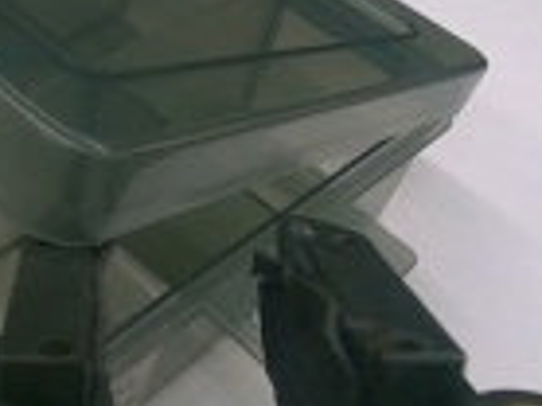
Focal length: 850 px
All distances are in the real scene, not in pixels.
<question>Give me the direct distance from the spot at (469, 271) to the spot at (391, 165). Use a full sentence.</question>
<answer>The distance separating the spot at (469, 271) and the spot at (391, 165) is roughly 1.9 inches.</answer>
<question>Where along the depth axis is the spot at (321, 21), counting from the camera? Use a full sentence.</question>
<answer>The range from the camera to the spot at (321, 21) is 7.9 inches.</answer>
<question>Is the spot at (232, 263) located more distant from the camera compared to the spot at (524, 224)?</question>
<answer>no</answer>
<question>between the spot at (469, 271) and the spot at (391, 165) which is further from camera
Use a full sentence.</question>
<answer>Of the spot at (469, 271) and the spot at (391, 165), the more distant from the viewpoint is the spot at (469, 271).</answer>
